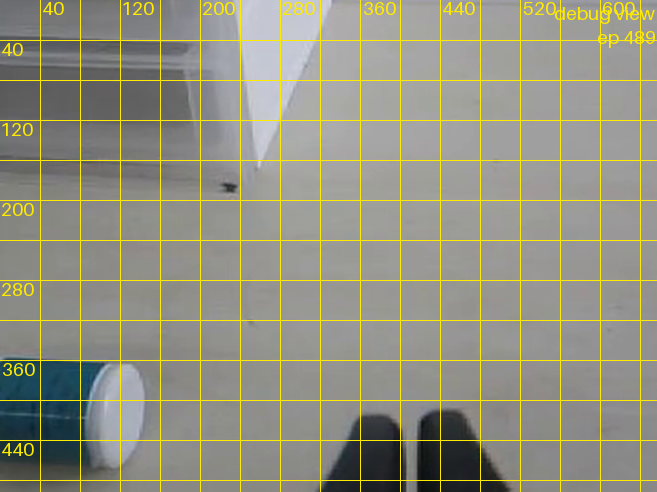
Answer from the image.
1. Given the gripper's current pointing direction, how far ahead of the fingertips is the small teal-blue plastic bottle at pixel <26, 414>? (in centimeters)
16.9
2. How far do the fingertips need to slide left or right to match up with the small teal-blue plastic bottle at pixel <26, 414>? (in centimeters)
left 13.0
